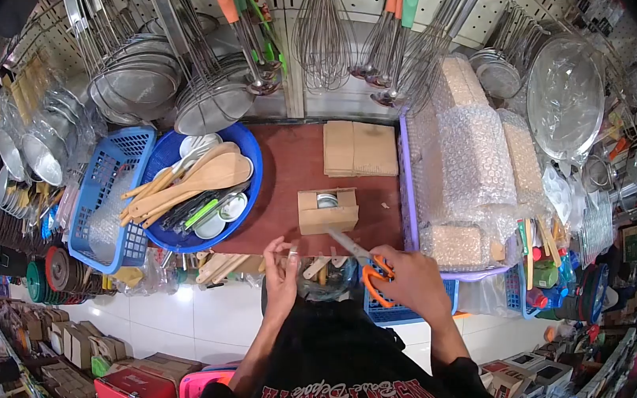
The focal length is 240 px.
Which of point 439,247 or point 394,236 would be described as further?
point 394,236

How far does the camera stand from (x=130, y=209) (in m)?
0.43

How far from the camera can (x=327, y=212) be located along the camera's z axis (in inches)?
20.20

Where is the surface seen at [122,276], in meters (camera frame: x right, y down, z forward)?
(-0.881, 0.337, 0.790)

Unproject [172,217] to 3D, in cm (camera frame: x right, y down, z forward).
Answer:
(-37.4, 4.3, 54.1)

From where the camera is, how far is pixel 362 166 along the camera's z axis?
0.65m

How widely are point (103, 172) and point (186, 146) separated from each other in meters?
0.40

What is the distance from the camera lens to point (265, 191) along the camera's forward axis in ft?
2.15

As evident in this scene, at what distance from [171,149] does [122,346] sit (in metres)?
1.68

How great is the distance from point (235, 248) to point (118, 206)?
1.396 ft

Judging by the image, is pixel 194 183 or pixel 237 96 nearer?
pixel 237 96

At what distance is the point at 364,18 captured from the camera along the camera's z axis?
0.37 meters

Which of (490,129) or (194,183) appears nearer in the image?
(490,129)

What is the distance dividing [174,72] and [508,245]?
0.80 m

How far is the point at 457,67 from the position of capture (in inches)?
14.27

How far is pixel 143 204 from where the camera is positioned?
451mm

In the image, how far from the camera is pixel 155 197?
1.535 feet

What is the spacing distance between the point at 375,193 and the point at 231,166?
1.273ft

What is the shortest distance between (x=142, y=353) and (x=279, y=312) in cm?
162.4

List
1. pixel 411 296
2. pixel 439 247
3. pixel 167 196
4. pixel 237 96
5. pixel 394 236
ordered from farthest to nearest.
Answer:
pixel 394 236 → pixel 167 196 → pixel 439 247 → pixel 237 96 → pixel 411 296

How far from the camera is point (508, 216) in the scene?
14.89 inches

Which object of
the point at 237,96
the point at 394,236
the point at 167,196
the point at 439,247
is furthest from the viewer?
the point at 394,236

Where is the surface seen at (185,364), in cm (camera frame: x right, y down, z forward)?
(-84.2, 103.3, 110.3)
